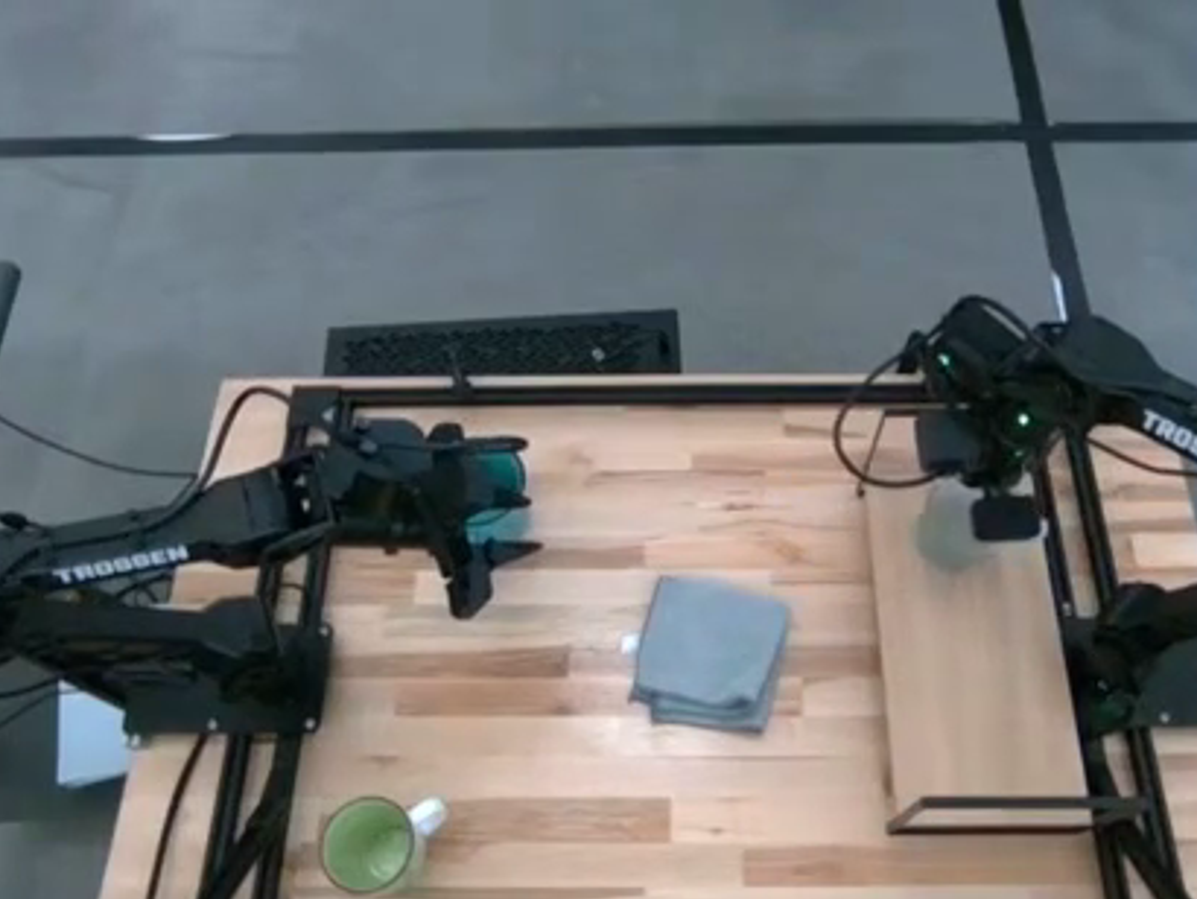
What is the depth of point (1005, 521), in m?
0.86
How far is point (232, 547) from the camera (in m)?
0.73
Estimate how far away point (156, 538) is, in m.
0.72
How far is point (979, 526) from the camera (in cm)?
87.2
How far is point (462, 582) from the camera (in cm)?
81.8
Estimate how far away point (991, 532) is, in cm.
86.7
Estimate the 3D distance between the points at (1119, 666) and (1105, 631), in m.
0.04
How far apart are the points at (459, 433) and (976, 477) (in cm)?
50.2
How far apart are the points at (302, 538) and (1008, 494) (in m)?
0.63
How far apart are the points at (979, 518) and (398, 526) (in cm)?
53.1
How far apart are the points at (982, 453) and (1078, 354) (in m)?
0.15
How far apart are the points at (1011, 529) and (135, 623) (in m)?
0.80
